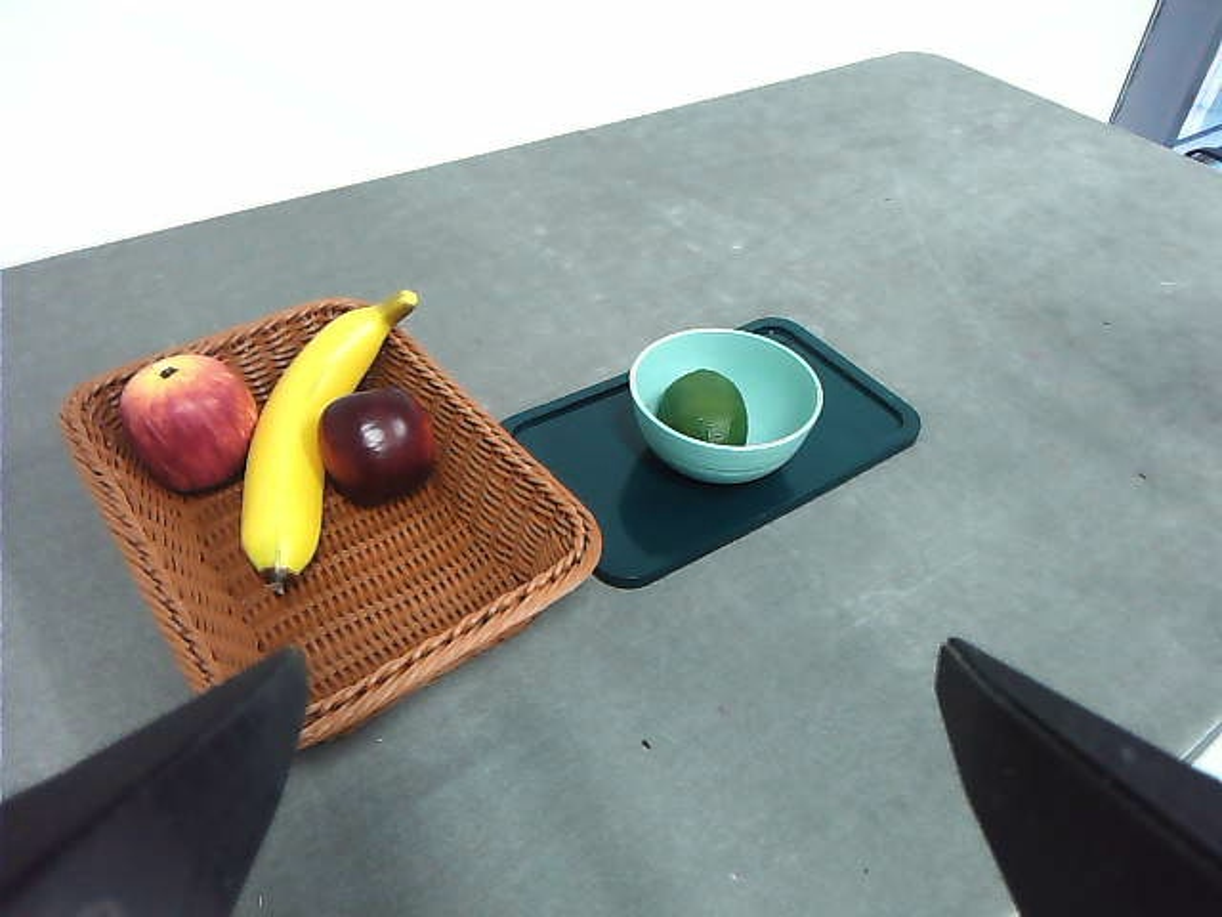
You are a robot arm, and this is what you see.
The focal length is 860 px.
### Which should a helper touch first if told to work through the objects from right to left in this photo, the red apple or the dark green avocado?
Options: the dark green avocado | the red apple
the dark green avocado

### To tow the banana over to the dark green avocado, which way should the robot drag it, right or left?
Options: left | right
right

### Loading items starting from the right side of the image, is the red apple loaded before or after the dark maroon fruit at pixel [377, 440]?
Options: before | after
after

